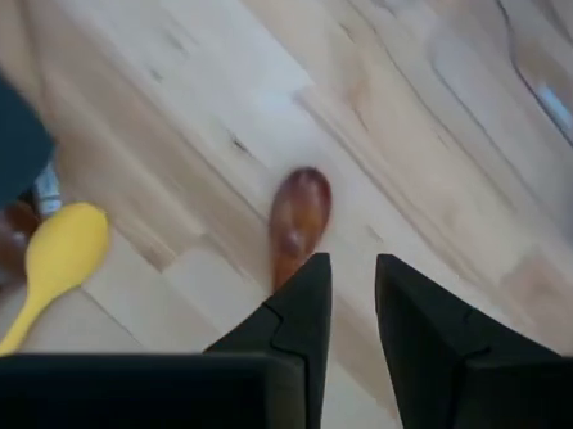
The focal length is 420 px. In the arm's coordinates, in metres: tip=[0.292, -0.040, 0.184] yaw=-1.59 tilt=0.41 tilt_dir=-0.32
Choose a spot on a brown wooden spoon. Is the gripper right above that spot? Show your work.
Brown wooden spoon: at (302, 204)
Spot straight below the gripper: (298, 234)
Gap right in the image ≈ 0.003 m
Gap up in the image ≈ 0.020 m
Image right, in the arm's axes = (cos(yaw), sin(yaw)) = (cos(-1.59), sin(-1.59)) = (-0.019, -1.000)
Image up, in the arm's axes = (-sin(yaw), cos(yaw)) = (1.000, -0.019)
Move = gap right · image right + gap up · image up = 0.003 · (-0.019, -1.000) + 0.020 · (1.000, -0.019) = (0.020, -0.003) m
Goal = tip + move = (0.292, -0.040) + (0.020, -0.003) = (0.312, -0.043) m
Length of the move = √(0.020² + (-0.003)²) = 0.02022 m
Lined up (within 0.02 m)? 0.02022 ≥ 0.02, so no
